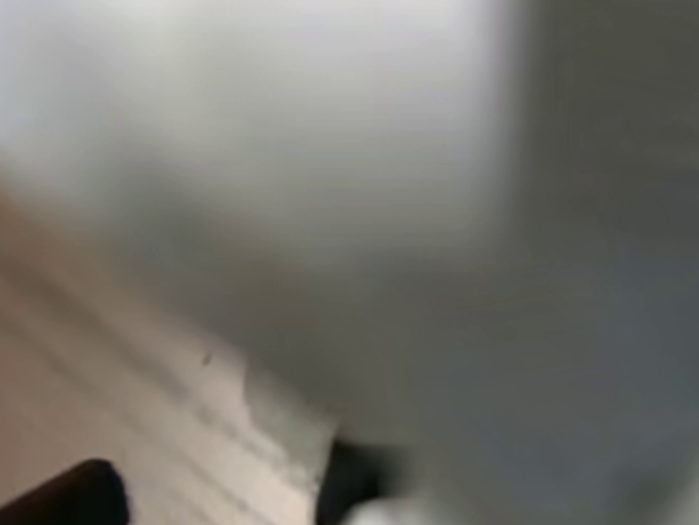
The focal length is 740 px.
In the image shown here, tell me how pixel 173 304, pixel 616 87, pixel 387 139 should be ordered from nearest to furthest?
pixel 616 87
pixel 387 139
pixel 173 304

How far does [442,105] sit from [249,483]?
0.150 meters

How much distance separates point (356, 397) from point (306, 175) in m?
0.074

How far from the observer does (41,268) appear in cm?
26.7

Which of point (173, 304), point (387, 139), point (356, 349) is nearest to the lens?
point (387, 139)

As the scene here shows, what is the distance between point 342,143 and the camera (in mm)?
222

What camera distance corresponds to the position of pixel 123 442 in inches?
10.88

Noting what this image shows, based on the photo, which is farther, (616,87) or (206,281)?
(206,281)

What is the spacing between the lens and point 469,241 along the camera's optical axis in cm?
21.7

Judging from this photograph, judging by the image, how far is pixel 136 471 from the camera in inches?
10.95

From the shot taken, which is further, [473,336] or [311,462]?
[311,462]

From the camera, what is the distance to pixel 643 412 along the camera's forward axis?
0.210 meters

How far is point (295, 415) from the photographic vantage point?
25.9 centimetres

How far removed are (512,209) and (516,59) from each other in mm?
43

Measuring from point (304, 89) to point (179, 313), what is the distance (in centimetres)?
9.1

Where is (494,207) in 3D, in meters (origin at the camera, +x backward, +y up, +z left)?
(-0.213, 0.016, -0.043)

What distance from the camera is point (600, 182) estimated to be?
0.662 feet

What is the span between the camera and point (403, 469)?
0.242 meters

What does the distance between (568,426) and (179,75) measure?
0.528 feet

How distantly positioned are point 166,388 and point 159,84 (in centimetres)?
10.4

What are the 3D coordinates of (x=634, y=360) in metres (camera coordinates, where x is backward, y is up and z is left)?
(-0.208, -0.029, -0.084)

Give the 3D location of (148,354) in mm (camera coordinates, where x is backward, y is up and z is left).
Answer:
(-267, -31, 68)

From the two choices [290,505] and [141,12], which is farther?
[290,505]
